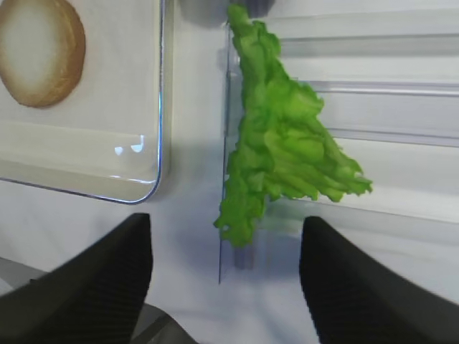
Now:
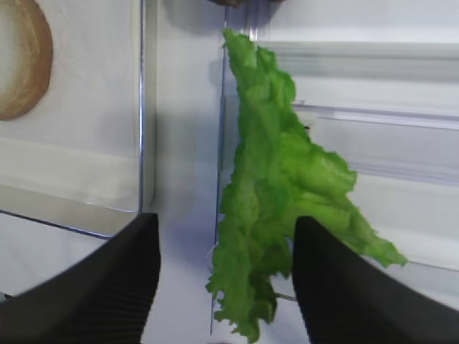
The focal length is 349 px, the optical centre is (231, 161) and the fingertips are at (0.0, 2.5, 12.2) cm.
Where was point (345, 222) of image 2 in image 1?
[320, 152]
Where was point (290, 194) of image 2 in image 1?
[279, 132]
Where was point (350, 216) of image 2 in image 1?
[323, 141]
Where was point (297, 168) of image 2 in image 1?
[282, 107]
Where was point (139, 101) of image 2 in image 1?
[158, 80]
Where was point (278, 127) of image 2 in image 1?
[267, 75]
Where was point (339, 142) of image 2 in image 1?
[327, 114]
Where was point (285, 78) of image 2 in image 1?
[272, 38]
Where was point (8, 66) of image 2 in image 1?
[48, 58]
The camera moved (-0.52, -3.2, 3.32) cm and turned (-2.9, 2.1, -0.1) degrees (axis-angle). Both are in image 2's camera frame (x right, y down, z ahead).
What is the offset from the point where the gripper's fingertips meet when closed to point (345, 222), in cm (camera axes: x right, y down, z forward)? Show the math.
Match in image 1: (320, 152)
Lens distortion: small
Without the rotation = (320, 152) rotated by (2.9, -2.1, 0.1) degrees = (307, 135)
Shift in y = 135 - 222 = -87 px
Pixels from centre = 135 - 161 = -26 px
Depth = (focal length * move down - pixels from centre * move ahead) / shift = (349 * (-3.2) - (-26) * 3.32) / (-87) = (-1116.8 - (-86.32)) / (-87) = -1030.48 / (-87) = 11.8 cm
Right of the camera = (x - centre x) * depth / focal length = (345 - 231) * 11.8 / 349 = 3.9 cm
Down from the camera = (y - centre y) * depth / focal length = (222 - 161) * 11.8 / 349 = 2.1 cm
Offset = (right, down, depth) - fingertips = (3.9, 2.1, 11.8) - (0.0, 2.5, 12.2) = (3.9, -0.4, -0.4) cm
Would the fingertips close on that exact spot? maybe
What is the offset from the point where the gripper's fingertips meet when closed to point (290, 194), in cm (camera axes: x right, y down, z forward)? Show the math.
Match in image 1: (279, 132)
Lens distortion: small
Without the rotation = (279, 132) rotated by (2.9, -2.1, 0.1) degrees = (266, 114)
Shift in y = 114 - 194 = -80 px
Pixels from centre = 114 - 161 = -47 px
Depth = (focal length * move down - pixels from centre * move ahead) / shift = (349 * (-3.2) - (-47) * 3.32) / (-80) = (-1116.8 - (-156.04)) / (-80) = -960.76 / (-80) = 12.0 cm
Right of the camera = (x - centre x) * depth / focal length = (290 - 231) * 12.0 / 349 = 2.0 cm
Down from the camera = (y - centre y) * depth / focal length = (194 - 161) * 12.0 / 349 = 1.1 cm
Offset = (right, down, depth) - fingertips = (2.0, 1.1, 12.0) - (0.0, 2.5, 12.2) = (2.0, -1.4, -0.2) cm
Would the fingertips close on that exact spot? maybe
